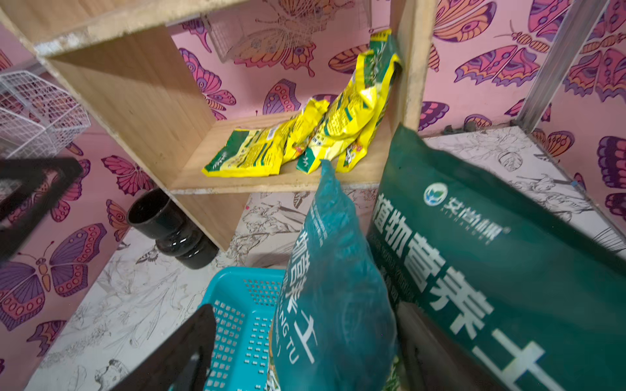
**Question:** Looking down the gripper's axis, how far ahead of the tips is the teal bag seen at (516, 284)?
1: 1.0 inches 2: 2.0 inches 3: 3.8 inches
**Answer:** 1

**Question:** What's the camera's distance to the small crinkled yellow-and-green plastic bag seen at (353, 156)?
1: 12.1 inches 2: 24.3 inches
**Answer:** 1

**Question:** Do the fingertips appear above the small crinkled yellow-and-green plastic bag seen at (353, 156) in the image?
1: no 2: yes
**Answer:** 1

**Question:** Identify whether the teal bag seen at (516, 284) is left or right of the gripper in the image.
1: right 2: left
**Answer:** 1

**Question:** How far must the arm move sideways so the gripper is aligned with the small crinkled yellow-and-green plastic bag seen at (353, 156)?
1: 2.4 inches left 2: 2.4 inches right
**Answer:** 2

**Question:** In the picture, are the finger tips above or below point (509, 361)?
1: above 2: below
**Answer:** 1

